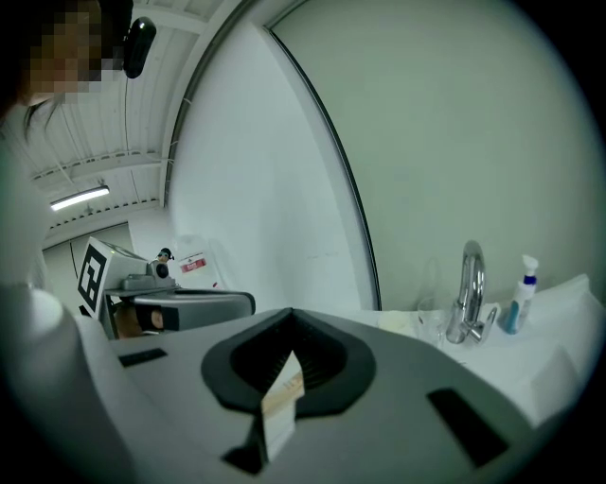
Operator: depth from camera for the spot at (273, 156)
(in metres) Answer in a sentence.
Robot: The depth of the spot at (273, 156) is 0.460 m.
Operator: Seen from the camera, which is farther off, the spot at (265, 174) or the spot at (300, 171)? Answer in a sentence.
Robot: From the camera's viewpoint, the farther of the spot at (265, 174) and the spot at (300, 171) is the spot at (265, 174).
Operator: What distance separates the spot at (273, 156) from the spot at (265, 174) (metres)? Answer in a sentence.
Robot: From the spot at (273, 156) to the spot at (265, 174) it is 0.074 m.
Operator: dist the spot at (343, 171) to the spot at (393, 168) (metres)? Answer in a sentence.
Robot: The 3D distance between the spot at (343, 171) and the spot at (393, 168) comes to 0.167 m.
Operator: Does the gap between the lens and the spot at (343, 171) exceed 0.21 m?
Robot: yes
